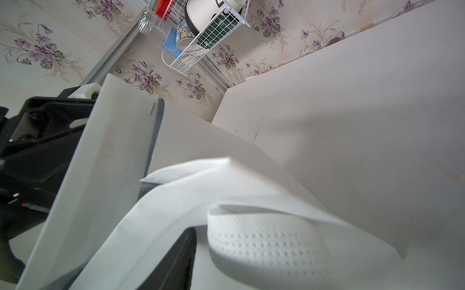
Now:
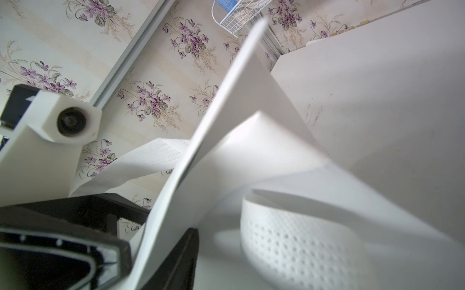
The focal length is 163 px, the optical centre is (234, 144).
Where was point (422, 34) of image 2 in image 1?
[311, 73]
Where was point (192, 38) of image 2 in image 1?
[146, 77]
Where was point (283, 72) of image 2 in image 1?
[231, 101]
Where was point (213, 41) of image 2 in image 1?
[165, 79]
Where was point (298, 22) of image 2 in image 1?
[236, 63]
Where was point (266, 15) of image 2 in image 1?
[211, 58]
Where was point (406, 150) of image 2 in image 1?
[308, 149]
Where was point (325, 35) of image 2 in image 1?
[258, 72]
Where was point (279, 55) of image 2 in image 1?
[226, 88]
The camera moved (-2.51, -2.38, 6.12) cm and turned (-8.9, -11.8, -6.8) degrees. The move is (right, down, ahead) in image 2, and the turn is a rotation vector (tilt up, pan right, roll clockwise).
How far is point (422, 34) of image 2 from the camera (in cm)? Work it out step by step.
In image 1: (311, 73)
Lens distortion: small, but non-square pixels can throw off triangulation
Depth ≈ 28.2 cm
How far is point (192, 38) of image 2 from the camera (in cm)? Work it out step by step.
In image 1: (146, 77)
Lens distortion: small, but non-square pixels can throw off triangulation
Depth ≈ 53.2 cm
